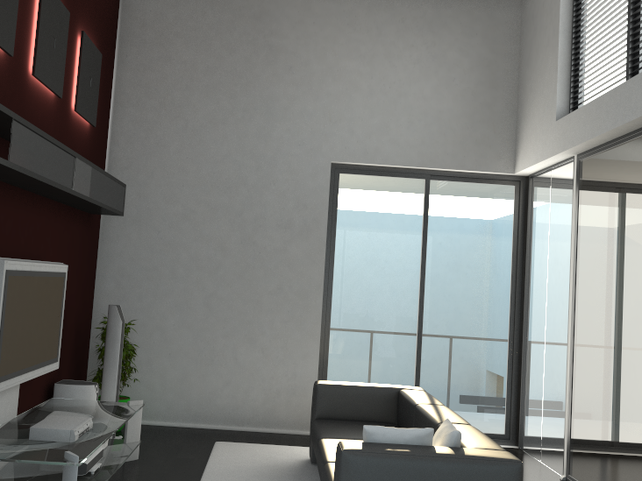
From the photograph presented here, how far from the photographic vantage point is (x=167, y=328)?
7.62 metres

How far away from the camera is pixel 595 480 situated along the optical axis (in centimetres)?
595

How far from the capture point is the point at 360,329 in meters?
7.83

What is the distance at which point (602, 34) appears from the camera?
6286 mm

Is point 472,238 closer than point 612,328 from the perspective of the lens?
No

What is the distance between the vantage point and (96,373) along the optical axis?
705 cm

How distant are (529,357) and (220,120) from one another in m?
3.81

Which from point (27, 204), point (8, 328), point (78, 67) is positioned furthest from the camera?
point (78, 67)

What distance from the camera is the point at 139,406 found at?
6.01m

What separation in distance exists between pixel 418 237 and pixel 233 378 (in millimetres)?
2316

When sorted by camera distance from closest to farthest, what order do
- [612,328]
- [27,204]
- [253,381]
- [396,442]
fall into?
[396,442], [27,204], [612,328], [253,381]

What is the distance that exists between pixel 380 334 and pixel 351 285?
1.86 feet

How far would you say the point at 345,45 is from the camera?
7.87 metres

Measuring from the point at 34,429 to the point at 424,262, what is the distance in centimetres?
439

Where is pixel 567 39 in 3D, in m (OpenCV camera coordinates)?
(2.15, -1.76, 6.83)

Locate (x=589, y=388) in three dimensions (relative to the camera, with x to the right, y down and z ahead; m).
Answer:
(2.07, 1.14, 6.14)

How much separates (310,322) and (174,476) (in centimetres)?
240

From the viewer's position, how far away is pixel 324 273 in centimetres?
774

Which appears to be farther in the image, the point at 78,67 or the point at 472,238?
the point at 472,238

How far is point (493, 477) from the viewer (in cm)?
390

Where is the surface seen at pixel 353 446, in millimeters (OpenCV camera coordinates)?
(159, 1034, 3954)

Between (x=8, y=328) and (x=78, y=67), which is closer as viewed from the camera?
(x=8, y=328)

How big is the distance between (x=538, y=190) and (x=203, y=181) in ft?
10.8
